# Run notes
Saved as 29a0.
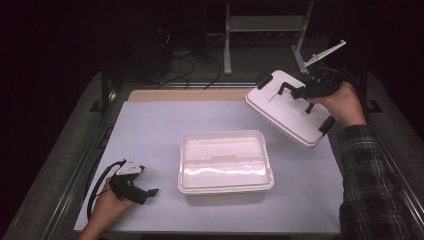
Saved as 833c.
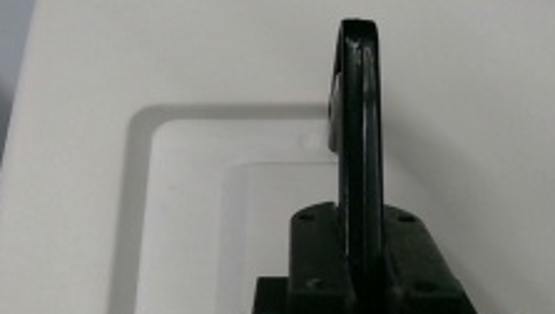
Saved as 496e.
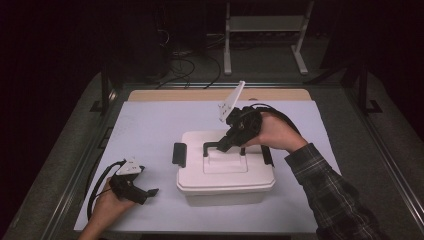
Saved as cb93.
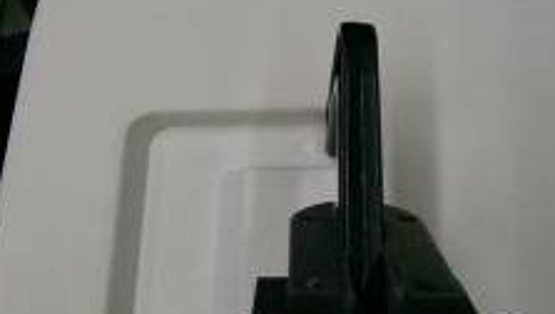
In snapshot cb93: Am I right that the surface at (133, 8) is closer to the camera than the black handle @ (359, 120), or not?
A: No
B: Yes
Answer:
A
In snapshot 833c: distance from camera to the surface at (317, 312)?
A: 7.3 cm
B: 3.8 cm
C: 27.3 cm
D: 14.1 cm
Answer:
A
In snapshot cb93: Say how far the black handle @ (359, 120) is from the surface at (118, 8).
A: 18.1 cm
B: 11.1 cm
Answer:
B
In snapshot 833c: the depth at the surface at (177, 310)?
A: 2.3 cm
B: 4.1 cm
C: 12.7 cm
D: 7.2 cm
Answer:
C
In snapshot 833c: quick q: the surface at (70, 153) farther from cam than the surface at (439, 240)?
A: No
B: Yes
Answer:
B
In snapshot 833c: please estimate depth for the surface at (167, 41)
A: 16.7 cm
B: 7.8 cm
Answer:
A
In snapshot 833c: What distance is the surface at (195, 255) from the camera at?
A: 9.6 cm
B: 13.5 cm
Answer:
B
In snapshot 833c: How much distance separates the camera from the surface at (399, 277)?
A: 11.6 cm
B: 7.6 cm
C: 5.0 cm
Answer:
B
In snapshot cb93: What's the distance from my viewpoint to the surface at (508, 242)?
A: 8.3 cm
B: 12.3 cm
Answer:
B
